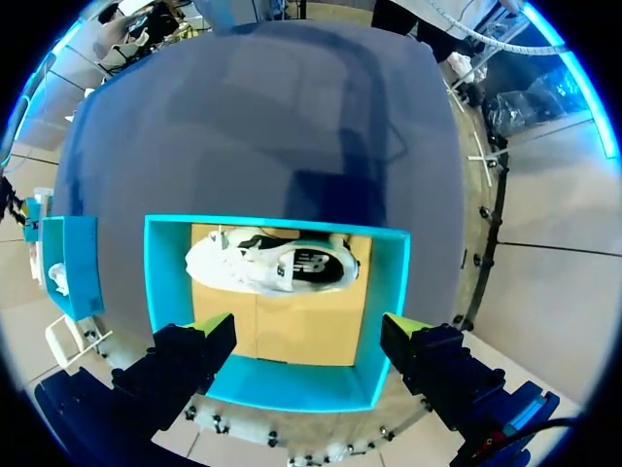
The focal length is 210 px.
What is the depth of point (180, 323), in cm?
31.6
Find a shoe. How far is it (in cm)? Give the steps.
Pixel: (245, 260)
Endpoints: (268, 296), (275, 238)
Span in pixels = √((275 − 268)² + (296 − 238)²) = 58 px
Actual span ≈ 8.5 cm
Depth = focal length × actual span ÷ span in pixels = 210 × 8.5 ÷ 58 = 30.8 cm
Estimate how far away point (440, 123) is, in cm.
37.2
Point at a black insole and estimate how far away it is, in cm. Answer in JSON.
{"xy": [316, 267], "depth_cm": 32.8}
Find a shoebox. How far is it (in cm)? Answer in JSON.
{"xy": [307, 355], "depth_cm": 37.9}
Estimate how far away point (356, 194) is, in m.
0.375
